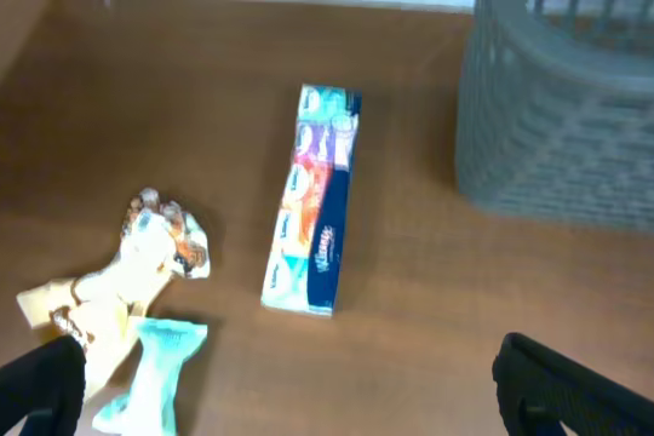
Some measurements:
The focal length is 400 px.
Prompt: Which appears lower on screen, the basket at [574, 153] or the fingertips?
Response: the fingertips

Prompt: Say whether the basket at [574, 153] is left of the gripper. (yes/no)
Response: no

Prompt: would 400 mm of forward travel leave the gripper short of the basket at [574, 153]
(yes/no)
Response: no

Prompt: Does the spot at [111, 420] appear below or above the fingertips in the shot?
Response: below

